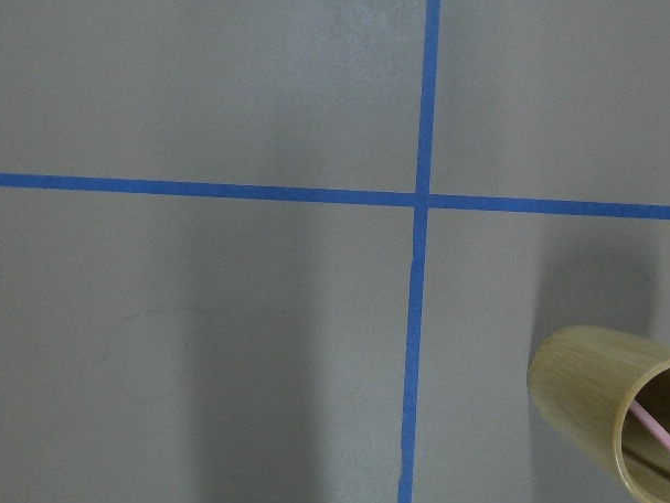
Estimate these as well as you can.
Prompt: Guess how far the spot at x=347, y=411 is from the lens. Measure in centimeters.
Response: 38

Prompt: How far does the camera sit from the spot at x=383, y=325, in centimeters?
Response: 38

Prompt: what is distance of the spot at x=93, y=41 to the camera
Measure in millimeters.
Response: 389

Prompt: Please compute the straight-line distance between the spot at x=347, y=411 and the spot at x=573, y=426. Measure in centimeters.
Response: 15

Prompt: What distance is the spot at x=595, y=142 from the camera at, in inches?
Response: 15

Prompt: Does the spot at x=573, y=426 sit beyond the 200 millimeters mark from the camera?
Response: Yes.

